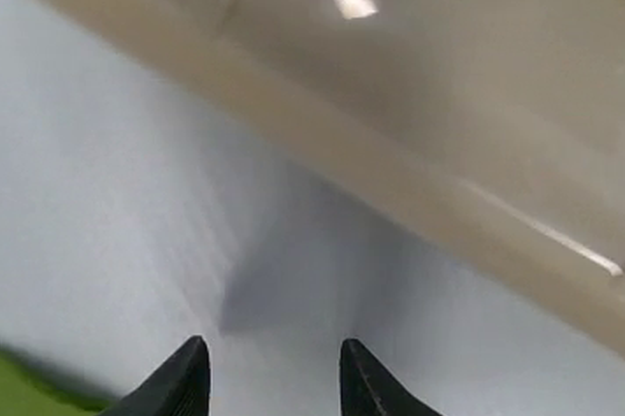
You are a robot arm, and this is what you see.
From the end effector fingertips to the beige cylinder at column 476, row 150 it is 2.4 inches.
